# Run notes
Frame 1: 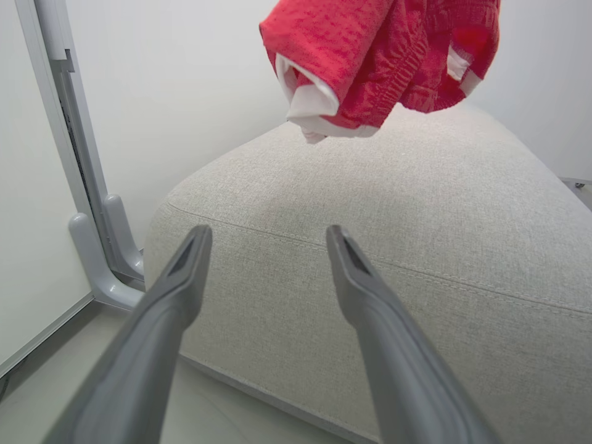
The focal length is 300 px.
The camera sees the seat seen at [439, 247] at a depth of 27.8 centimeters.
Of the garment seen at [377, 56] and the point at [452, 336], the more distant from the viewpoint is the point at [452, 336].
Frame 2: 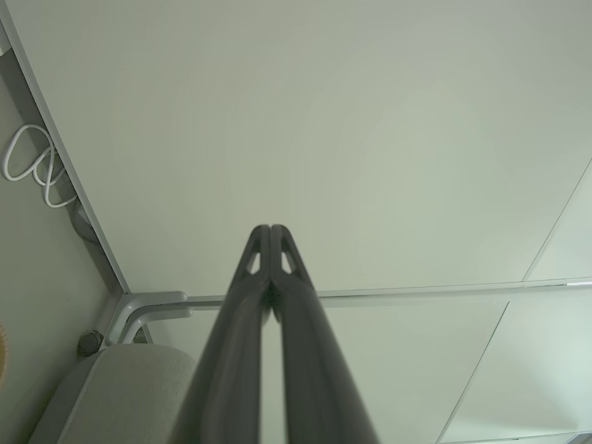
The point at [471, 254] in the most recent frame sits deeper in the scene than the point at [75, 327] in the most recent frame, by 11.7 centimeters.
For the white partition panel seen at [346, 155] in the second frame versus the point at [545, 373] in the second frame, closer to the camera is the white partition panel seen at [346, 155] in the second frame.
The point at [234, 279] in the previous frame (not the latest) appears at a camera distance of 32.0 centimeters.
